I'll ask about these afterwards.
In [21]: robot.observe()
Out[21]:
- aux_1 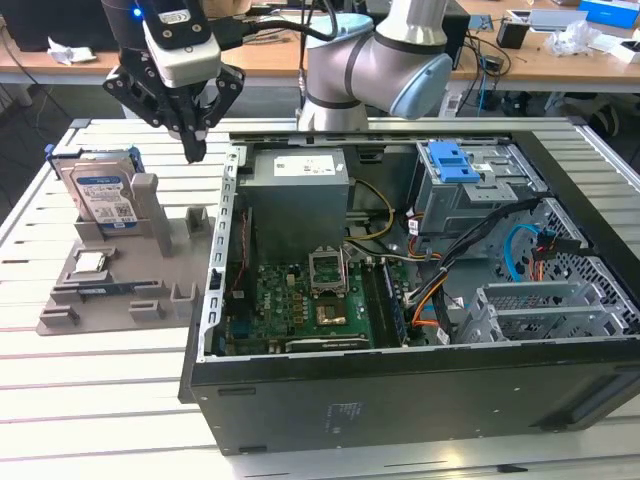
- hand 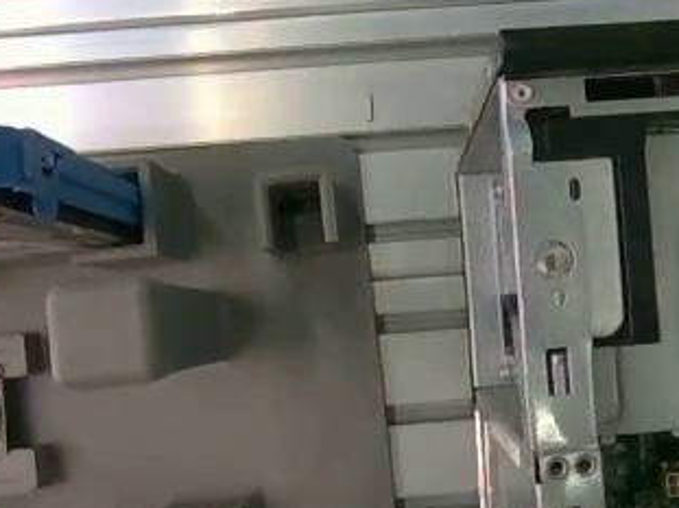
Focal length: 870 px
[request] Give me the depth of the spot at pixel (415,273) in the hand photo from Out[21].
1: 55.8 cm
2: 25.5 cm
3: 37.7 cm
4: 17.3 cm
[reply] 3
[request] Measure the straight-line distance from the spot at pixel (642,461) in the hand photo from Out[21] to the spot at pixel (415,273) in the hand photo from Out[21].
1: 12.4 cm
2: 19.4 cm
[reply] 1
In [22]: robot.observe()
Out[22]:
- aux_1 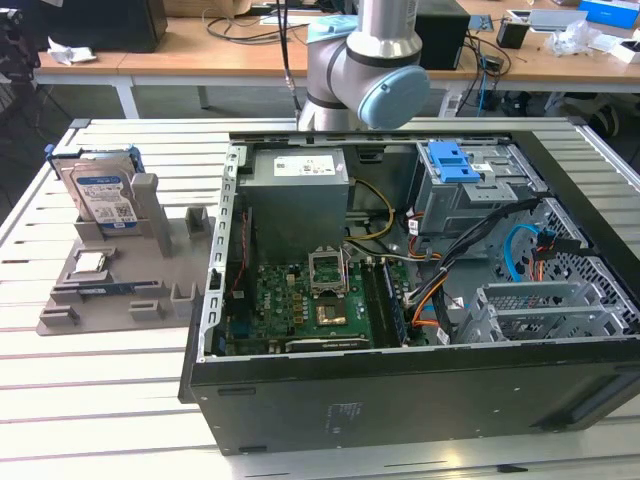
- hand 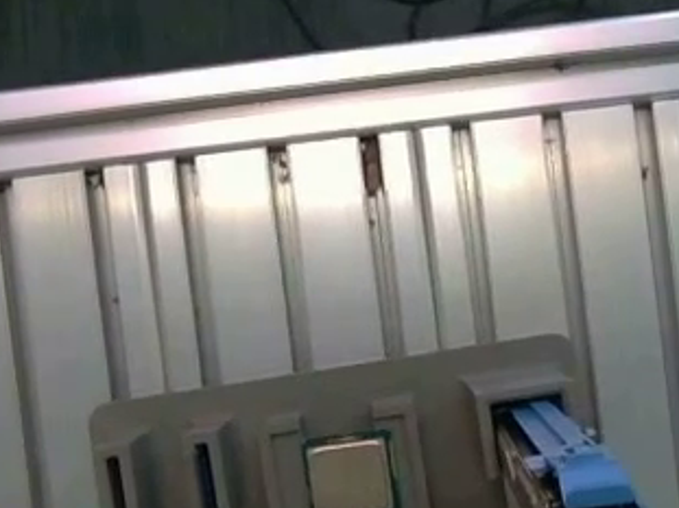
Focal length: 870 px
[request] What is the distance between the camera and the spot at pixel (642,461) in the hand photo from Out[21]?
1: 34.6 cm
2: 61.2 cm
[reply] 1
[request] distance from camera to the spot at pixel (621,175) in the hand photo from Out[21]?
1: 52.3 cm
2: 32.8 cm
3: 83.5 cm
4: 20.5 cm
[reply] 4
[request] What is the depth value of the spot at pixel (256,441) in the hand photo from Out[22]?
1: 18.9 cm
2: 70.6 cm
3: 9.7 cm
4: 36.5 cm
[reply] 4
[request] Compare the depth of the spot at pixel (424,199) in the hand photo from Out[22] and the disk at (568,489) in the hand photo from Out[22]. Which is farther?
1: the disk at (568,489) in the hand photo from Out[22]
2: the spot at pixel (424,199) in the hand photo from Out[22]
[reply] 2
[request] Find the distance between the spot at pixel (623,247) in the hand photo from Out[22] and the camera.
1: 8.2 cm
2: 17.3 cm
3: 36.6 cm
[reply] 3
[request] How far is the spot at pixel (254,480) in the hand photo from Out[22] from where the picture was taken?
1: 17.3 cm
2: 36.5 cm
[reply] 2
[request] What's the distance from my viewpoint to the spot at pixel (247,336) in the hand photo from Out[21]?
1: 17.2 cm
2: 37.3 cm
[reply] 2
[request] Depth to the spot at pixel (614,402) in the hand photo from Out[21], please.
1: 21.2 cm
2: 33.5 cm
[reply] 1
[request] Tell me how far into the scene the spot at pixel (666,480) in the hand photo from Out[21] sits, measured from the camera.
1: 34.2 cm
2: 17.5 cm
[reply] 1
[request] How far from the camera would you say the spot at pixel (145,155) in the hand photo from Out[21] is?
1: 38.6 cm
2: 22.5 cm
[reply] 1
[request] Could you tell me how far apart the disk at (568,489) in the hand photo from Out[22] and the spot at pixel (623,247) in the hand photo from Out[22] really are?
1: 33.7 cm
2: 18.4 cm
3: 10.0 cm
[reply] 2
